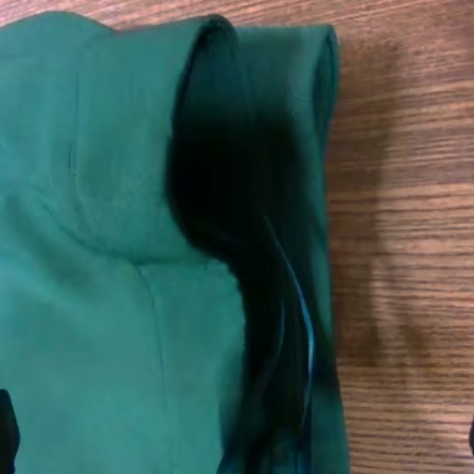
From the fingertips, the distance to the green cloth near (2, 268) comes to 13.1 centimeters.
